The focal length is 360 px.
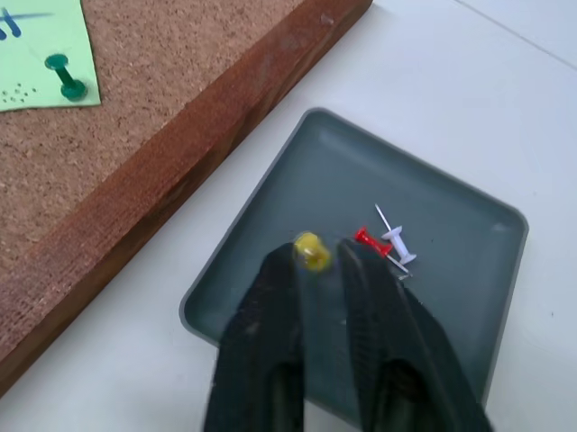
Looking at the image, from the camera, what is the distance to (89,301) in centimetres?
10.5

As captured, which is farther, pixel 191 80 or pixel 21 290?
pixel 191 80

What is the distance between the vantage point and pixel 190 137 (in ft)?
0.387

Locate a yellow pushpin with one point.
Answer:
(311, 251)

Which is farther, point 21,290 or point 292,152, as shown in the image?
point 292,152

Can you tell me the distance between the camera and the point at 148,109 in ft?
0.400

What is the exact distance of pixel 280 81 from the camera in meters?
0.133

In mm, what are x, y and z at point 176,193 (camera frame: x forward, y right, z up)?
(114, -35, 8)

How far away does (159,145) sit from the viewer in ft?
0.378

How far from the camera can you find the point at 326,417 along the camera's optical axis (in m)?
0.100

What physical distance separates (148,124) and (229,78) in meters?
0.034

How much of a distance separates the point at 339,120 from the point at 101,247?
0.094 meters

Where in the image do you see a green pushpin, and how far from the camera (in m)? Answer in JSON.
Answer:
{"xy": [66, 77], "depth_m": 0.113}

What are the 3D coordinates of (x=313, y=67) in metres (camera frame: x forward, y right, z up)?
(0.152, 0.013, 0.065)

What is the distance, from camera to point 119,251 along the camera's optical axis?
105 mm

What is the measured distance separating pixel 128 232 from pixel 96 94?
0.053 meters

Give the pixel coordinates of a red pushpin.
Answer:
[369,239]

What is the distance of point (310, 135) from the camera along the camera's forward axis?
13.6 centimetres

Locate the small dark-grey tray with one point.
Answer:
(454, 270)

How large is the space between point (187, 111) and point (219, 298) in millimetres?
65

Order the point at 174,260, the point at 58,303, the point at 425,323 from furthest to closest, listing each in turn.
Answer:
the point at 174,260 → the point at 58,303 → the point at 425,323
